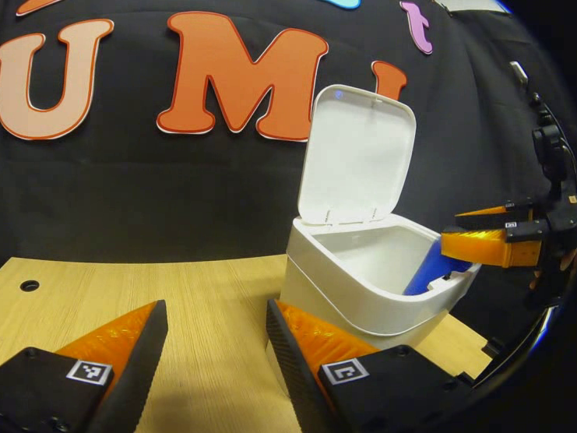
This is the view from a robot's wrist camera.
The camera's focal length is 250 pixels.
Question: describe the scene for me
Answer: A white container with its hinged lid open stands on a pale table, with something blue at its right side. A second gripper with orange pads reaches in from the right, and this camera's own gripper fingers show at the bottom. Behind it all is a dark backdrop with big colourful letters on it.

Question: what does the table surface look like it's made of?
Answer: It looks like light wood or a wood-effect laminate.

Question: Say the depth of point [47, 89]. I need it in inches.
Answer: 9.4 inches

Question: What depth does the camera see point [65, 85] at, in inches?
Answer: 10.1 inches

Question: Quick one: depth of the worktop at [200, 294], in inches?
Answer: 19.6 inches

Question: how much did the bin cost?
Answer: Can't tell from a photo.

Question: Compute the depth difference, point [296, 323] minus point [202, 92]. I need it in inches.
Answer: -11.0 inches

